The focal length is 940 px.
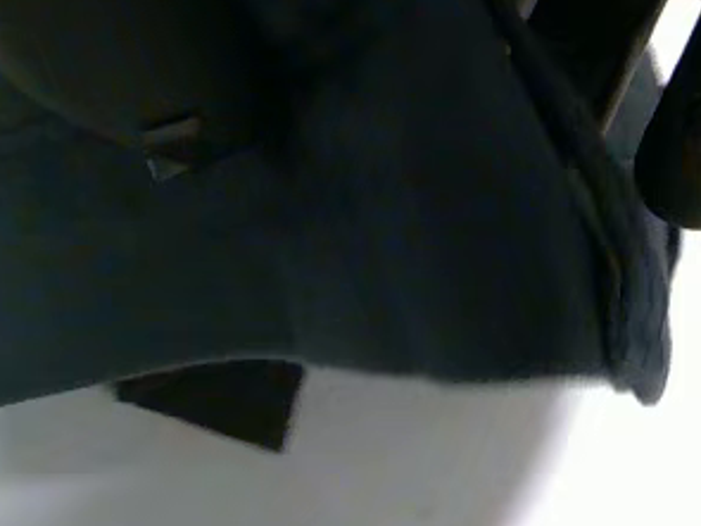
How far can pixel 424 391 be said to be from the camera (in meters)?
0.25

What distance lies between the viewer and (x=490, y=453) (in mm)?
252

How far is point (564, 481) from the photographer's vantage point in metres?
0.26

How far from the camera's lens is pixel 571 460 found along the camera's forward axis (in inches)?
10.46

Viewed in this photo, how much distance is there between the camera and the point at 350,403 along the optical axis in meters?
0.24

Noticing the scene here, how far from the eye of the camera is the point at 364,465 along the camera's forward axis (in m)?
0.23

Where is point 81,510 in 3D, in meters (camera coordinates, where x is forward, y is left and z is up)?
(0.190, 0.052, -0.048)

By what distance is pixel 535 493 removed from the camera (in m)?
0.25

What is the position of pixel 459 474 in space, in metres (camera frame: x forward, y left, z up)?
(0.242, -0.028, -0.054)

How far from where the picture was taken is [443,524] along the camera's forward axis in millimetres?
230

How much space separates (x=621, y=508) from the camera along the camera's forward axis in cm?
26.3

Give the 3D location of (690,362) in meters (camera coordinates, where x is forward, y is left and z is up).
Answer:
(0.327, -0.120, -0.035)
